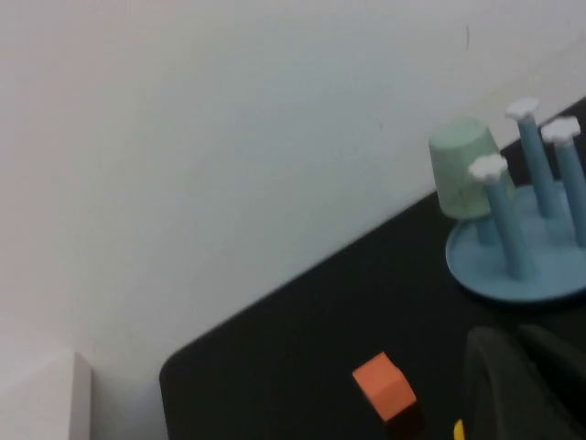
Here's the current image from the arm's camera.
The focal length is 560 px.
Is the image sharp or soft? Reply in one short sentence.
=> The image is somewhat soft and slightly blurry.
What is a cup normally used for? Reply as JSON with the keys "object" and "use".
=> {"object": "cup", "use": "holding drinks"}
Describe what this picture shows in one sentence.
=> A black tabletop against a pale wall holds an orange block, a pale green cup and a blue round base with upright posts tipped in white, with part of a dark gripper at the lower right.
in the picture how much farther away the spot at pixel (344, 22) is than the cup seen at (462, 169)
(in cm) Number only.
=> 9.1
